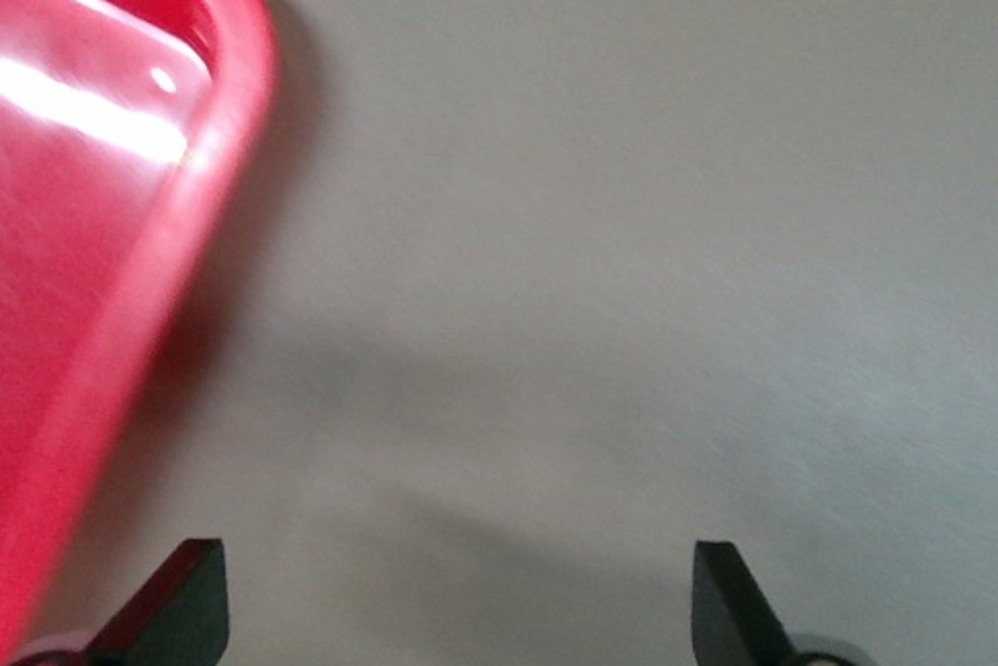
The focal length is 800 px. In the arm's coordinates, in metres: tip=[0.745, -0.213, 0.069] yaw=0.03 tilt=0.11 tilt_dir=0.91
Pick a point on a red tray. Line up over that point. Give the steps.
Red tray: at (60, 50)
Going straight down, the gripper lands at: (459, 500)
Error right in the picture: about -0.109 m
Error up in the picture: about 0.132 m
Picture right, in the arm's axes = (cos(yaw), sin(yaw)) = (cos(0.03), sin(0.03)) = (1.000, 0.030)
Picture up, in the arm's axes = (-sin(yaw), cos(yaw)) = (-0.030, 1.000)
Move = error right * picture right + error up * picture up = -0.109 * (1.000, 0.030) + 0.132 * (-0.030, 1.000) = (-0.113, 0.129) m
New position = tip + move = (0.745, -0.213) + (-0.113, 0.129) = (0.632, -0.084) m
Length of the move = sqrt((-0.113)^2 + 0.129^2) = 0.171 m
Lined up to begin with (within 0.02 m)? 0.171 >= 0.02, so no
